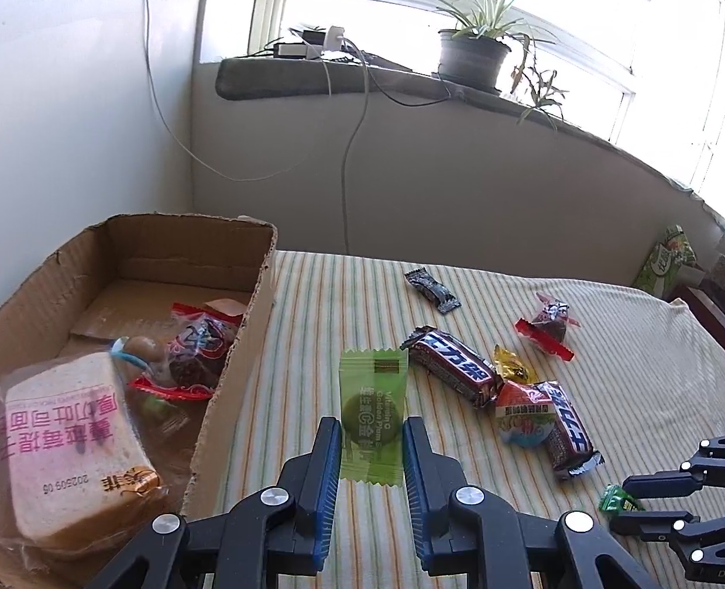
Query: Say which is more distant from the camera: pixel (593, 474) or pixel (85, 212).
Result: Pixel (85, 212).
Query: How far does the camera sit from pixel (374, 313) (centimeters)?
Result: 28.7 cm.
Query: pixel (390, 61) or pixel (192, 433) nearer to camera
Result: Pixel (192, 433).
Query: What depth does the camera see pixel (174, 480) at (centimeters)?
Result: 14.4 cm.
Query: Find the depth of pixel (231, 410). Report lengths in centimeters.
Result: 16.4 cm.
